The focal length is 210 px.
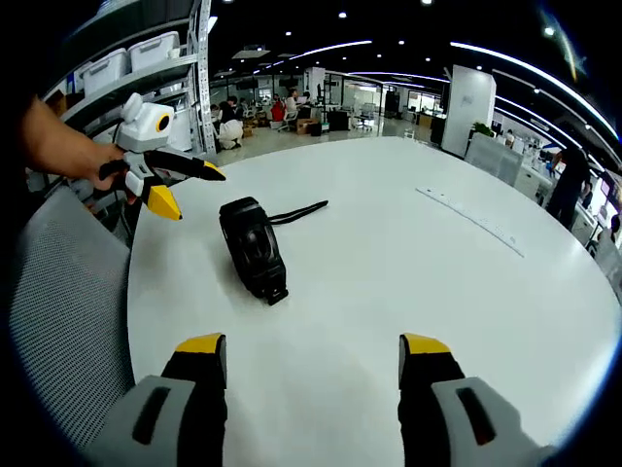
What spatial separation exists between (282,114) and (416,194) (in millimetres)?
4829

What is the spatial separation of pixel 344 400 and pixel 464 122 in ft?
18.21

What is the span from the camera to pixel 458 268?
0.23 m

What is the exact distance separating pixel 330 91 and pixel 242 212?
5.96m

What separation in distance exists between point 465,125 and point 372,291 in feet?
17.77

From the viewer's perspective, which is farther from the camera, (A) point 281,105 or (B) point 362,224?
(A) point 281,105

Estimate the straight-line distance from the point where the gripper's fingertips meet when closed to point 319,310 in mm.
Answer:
71

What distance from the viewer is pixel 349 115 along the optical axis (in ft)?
14.30

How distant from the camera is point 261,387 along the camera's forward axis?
0.441ft

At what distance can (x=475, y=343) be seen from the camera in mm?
147

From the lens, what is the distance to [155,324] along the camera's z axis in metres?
0.17

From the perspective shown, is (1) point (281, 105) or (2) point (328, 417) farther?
(1) point (281, 105)

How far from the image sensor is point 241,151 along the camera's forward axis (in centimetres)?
315.9

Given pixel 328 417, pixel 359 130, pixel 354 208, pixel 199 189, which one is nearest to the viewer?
pixel 328 417

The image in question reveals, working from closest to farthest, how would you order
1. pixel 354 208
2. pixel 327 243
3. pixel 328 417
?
pixel 328 417
pixel 327 243
pixel 354 208

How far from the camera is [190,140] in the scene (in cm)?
97.2

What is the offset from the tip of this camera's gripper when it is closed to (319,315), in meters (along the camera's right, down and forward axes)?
(0.001, 0.011, 0.066)

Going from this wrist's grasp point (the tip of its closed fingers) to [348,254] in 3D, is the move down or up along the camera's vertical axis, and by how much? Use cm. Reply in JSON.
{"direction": "up", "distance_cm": 4.5}

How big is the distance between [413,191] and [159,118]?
1.594 feet

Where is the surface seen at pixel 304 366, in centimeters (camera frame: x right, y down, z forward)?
(-0.8, 10.6, 15.2)

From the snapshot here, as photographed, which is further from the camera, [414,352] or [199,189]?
[199,189]

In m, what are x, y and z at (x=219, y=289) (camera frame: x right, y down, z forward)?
(-0.108, 0.056, 0.214)

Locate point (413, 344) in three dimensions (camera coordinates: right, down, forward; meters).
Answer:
(0.051, 0.053, 0.086)

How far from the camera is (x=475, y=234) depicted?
0.29 metres

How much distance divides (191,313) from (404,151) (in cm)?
82.9

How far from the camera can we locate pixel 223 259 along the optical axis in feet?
0.82

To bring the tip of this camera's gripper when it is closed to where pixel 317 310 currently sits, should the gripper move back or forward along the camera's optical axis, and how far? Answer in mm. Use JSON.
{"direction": "forward", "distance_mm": 71}
